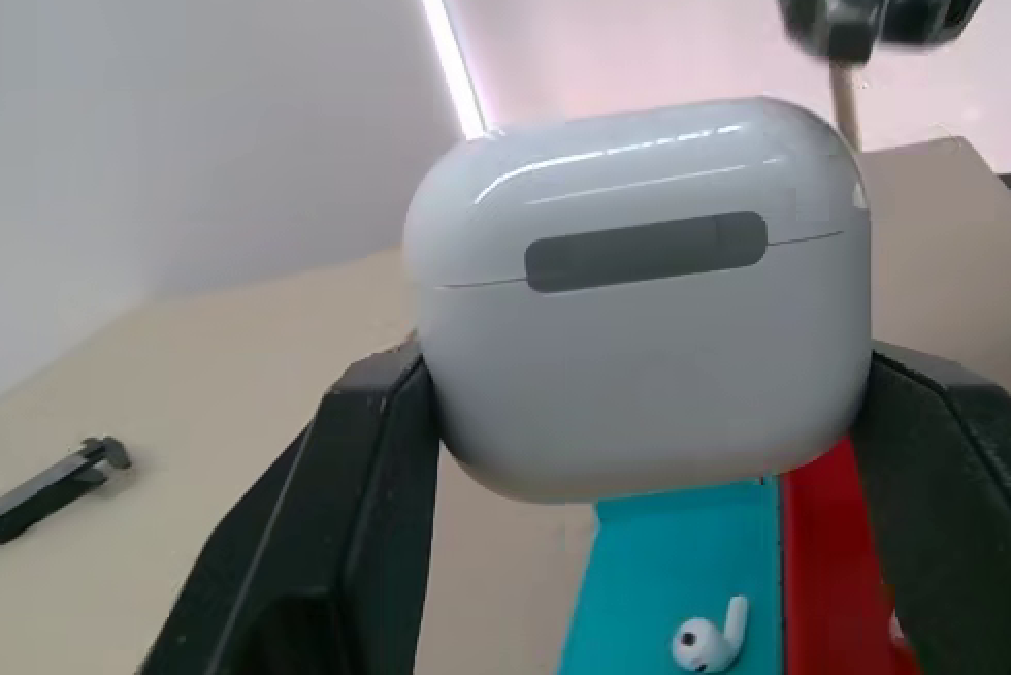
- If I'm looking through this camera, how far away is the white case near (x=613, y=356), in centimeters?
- About 8.7 cm
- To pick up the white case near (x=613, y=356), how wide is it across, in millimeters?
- About 49 mm
